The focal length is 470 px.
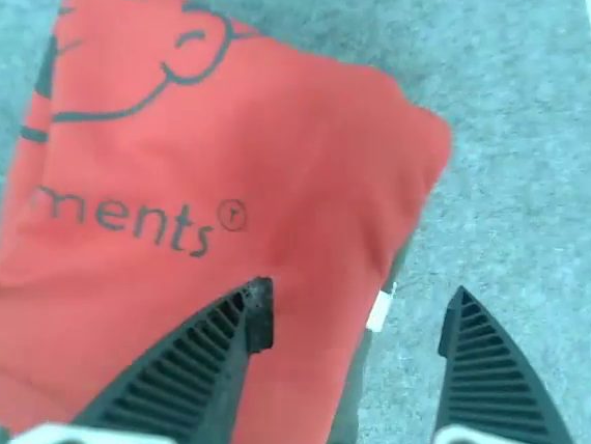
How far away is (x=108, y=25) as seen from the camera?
191 millimetres

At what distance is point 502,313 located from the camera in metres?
0.300

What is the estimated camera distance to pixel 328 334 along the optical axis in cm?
20.0

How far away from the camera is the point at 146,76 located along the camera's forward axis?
0.193 m

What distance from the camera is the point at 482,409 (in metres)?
0.084

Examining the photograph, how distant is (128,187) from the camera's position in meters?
0.191

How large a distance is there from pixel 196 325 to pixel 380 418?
0.207 metres

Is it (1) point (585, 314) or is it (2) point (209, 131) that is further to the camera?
(1) point (585, 314)

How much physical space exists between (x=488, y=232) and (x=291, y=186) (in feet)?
0.509

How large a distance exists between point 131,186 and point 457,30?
228mm

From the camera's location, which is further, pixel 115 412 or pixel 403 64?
pixel 403 64

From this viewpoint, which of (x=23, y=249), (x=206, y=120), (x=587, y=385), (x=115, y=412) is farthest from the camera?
(x=587, y=385)

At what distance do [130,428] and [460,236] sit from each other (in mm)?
252

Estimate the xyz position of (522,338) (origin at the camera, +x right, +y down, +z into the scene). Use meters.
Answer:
(0.148, 0.076, 0.303)

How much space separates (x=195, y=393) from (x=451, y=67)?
270mm

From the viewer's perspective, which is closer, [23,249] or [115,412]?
[115,412]

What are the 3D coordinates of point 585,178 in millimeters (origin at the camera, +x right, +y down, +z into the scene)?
(201, -30, 320)

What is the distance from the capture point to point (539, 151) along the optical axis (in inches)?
12.22

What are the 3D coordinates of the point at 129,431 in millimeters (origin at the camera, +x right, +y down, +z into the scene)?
(-28, 35, 80)

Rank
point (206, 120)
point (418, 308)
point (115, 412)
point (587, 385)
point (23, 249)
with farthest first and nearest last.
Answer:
point (587, 385) > point (418, 308) > point (206, 120) > point (23, 249) > point (115, 412)

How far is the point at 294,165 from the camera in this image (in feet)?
0.692

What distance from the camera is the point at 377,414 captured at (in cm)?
27.7

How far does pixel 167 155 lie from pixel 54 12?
11.0cm
